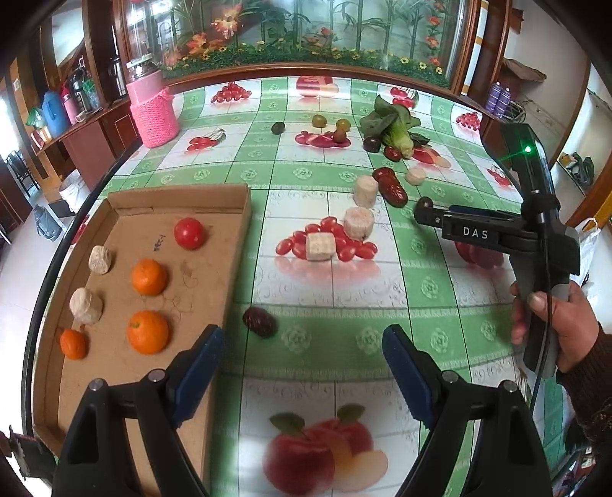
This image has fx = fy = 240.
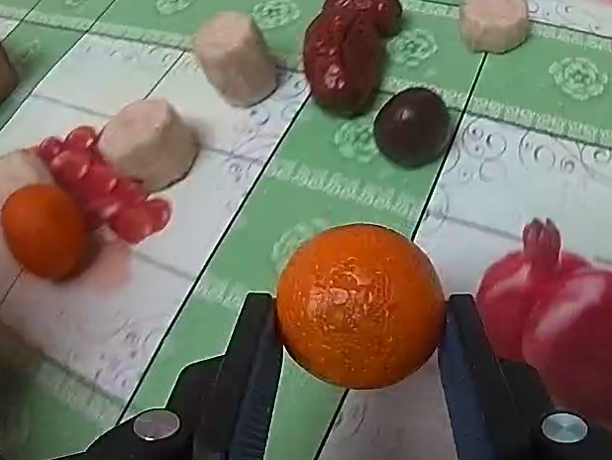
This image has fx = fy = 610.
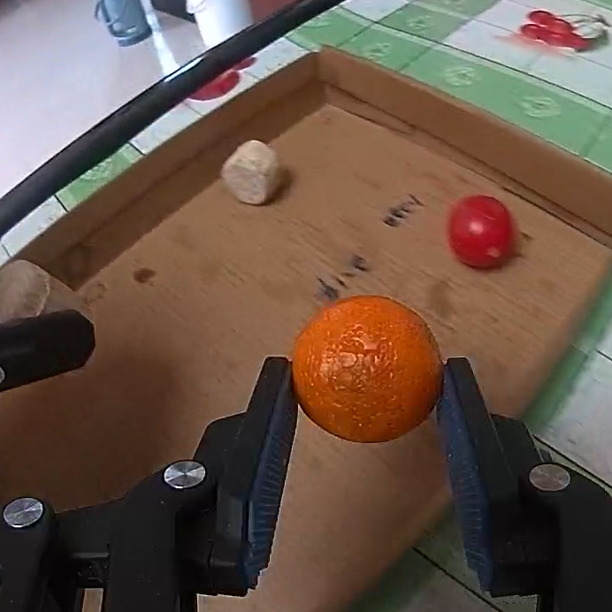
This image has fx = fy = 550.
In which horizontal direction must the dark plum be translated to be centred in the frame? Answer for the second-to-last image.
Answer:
left
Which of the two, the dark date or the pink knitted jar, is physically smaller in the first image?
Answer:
dark date
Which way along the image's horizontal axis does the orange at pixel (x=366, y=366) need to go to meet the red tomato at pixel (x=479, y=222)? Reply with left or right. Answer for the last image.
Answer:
right
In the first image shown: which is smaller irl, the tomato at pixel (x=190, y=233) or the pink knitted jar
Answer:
tomato
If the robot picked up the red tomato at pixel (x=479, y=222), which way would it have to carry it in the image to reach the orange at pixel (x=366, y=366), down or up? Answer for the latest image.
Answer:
down
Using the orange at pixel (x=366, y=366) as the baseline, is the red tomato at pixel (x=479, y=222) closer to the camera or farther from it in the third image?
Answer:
farther
